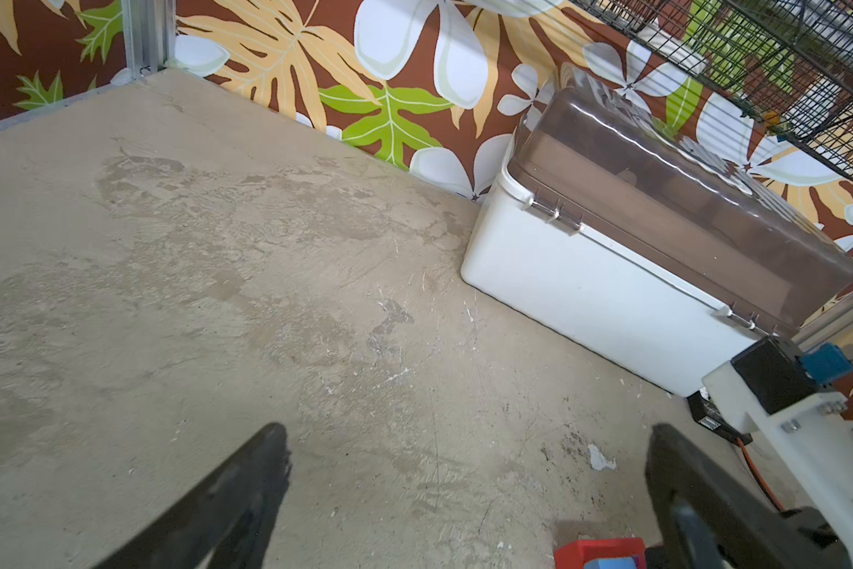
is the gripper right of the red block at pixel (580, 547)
No.
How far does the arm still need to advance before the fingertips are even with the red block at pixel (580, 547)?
6.7 cm from the fingertips.
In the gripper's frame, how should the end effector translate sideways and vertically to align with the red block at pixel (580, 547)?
Move the gripper 7.6 cm to the right and 18.9 cm down.
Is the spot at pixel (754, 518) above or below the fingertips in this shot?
In the shot, the spot at pixel (754, 518) is below the fingertips.
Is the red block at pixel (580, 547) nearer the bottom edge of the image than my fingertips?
Yes.
